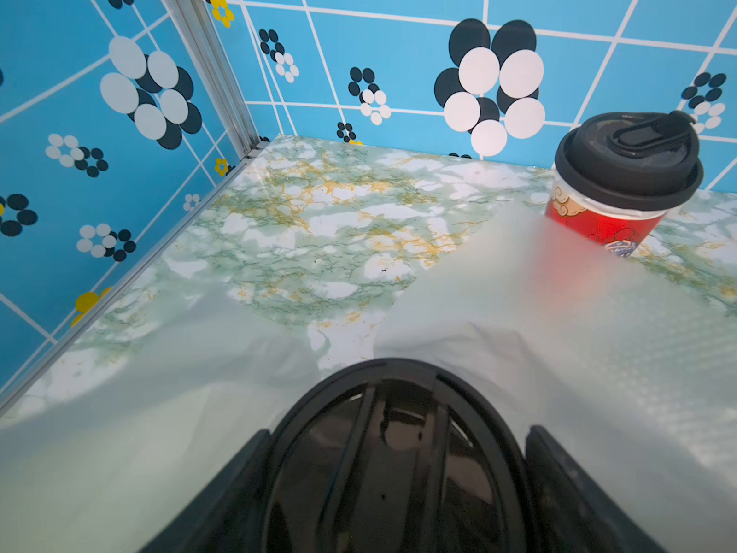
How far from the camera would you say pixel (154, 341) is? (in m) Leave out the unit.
0.373
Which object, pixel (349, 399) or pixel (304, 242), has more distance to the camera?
pixel (304, 242)
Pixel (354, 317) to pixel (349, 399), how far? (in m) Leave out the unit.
0.261
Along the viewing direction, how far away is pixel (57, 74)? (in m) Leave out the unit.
0.367
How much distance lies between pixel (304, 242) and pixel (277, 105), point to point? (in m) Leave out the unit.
0.291
